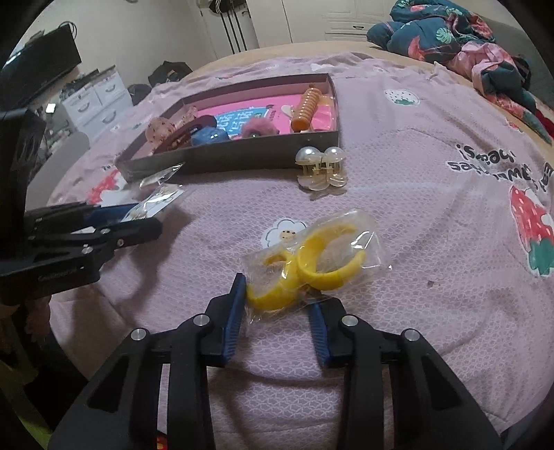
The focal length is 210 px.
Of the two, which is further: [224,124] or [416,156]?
[224,124]

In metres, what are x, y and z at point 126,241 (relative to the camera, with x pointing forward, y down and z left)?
(0.121, 0.009, 0.103)

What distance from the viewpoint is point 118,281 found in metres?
0.15

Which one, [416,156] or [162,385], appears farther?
[416,156]

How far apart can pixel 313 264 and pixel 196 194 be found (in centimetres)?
15.1

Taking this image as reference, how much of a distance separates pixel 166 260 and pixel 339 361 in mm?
148

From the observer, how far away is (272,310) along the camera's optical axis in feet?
0.33

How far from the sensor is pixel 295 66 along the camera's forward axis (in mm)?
434

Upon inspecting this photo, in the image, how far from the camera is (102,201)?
9.75 inches

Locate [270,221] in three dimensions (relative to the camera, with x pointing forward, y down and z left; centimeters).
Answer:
(16.2, -0.5, 0.4)

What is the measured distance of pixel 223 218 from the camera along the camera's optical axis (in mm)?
174

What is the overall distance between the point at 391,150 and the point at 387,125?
0.167 ft

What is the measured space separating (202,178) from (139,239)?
10.8 centimetres

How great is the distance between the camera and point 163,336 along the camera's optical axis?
0.223ft

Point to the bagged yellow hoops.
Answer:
(311, 263)

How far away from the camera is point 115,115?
105.1 cm

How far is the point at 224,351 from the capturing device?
63 millimetres

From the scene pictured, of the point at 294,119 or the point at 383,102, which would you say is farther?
the point at 383,102
